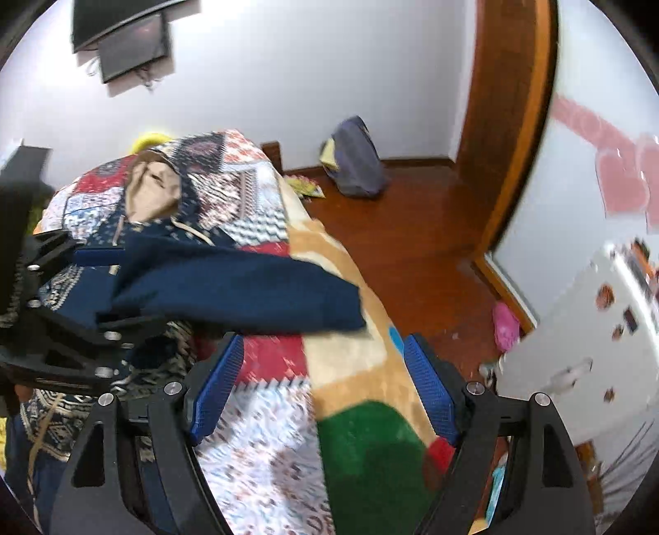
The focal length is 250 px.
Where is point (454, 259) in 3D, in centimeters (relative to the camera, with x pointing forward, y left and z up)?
(108.1, -62.8, 6.3)

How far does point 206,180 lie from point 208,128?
2.992ft

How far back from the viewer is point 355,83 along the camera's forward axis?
1183mm

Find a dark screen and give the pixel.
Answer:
(127, 45)

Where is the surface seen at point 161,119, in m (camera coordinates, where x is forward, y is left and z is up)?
(0.988, 0.874, 0.837)

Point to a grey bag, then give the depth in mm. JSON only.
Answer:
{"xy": [358, 164], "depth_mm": 1316}

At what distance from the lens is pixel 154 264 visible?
0.839ft

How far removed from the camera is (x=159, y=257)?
0.260 metres

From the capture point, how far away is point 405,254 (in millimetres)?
1106

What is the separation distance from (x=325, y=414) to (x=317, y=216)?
116.9cm

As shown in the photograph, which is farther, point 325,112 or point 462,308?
point 325,112

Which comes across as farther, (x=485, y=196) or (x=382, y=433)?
(x=485, y=196)

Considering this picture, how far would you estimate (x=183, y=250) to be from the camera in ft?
0.901

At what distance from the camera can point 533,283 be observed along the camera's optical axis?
28.76 inches

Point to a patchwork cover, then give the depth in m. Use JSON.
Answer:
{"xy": [263, 444], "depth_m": 0.169}

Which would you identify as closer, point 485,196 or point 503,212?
point 503,212

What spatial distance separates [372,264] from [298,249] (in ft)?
2.473

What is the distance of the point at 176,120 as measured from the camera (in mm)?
1033

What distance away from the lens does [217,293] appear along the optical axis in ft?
0.827

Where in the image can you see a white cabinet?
[576,350]

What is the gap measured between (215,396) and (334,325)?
0.628ft
